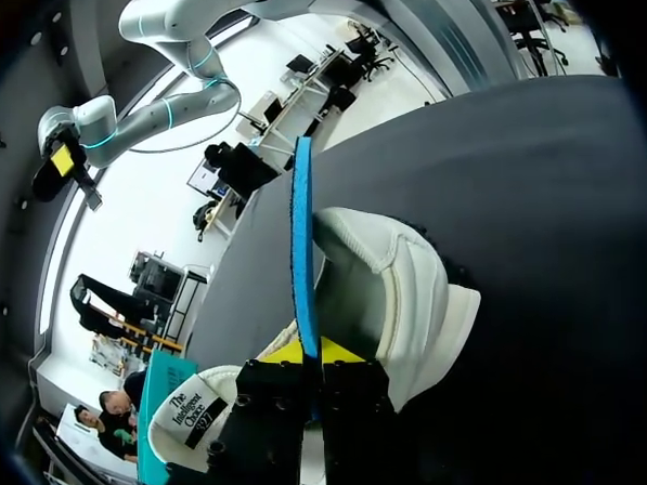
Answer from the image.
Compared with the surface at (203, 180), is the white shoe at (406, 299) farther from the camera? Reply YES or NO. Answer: NO
